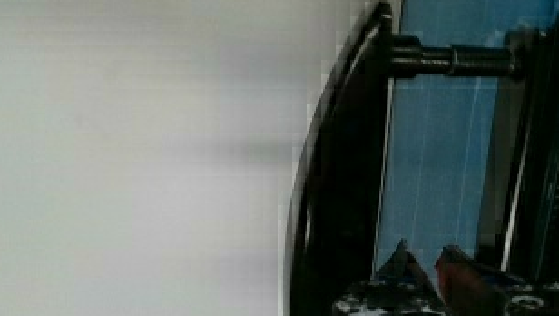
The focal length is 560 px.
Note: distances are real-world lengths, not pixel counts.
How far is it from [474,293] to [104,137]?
1.138 ft

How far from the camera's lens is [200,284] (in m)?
0.449

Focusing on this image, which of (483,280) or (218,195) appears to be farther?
(218,195)

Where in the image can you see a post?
(456,59)

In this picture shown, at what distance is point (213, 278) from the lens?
17.70 inches

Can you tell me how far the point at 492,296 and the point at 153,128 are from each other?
13.41 inches

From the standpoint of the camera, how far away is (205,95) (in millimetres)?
428

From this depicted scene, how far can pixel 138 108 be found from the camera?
429 millimetres

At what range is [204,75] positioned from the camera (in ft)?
1.397

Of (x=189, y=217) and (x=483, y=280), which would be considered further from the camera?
(x=189, y=217)

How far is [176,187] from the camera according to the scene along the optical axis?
1.430ft

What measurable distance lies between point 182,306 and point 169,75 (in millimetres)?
180

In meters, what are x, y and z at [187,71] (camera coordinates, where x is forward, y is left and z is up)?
(0.426, 0.068, 0.064)

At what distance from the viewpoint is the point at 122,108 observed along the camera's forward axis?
0.429 m

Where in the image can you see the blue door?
(436,177)

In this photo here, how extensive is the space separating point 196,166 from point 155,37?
0.326ft

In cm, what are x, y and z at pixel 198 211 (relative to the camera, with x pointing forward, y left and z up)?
(43.9, 6.2, -4.1)

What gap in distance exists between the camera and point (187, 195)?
0.437 meters
